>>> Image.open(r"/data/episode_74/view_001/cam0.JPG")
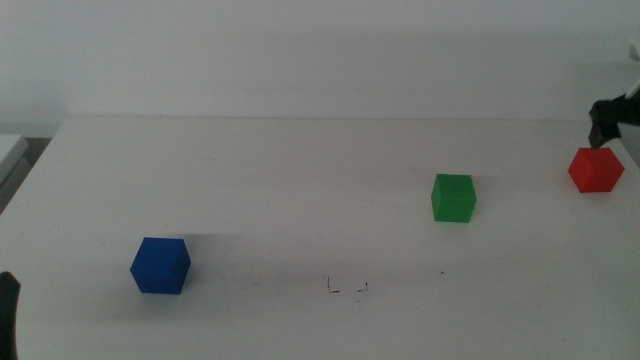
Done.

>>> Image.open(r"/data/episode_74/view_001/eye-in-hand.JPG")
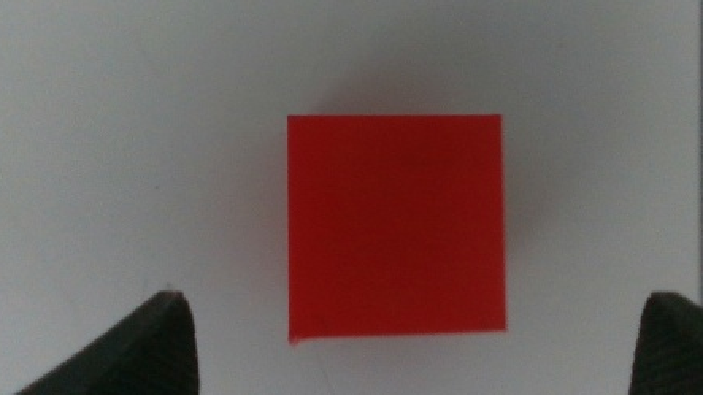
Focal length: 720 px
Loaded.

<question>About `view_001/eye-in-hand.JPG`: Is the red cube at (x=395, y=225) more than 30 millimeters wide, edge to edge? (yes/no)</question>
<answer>Yes.</answer>
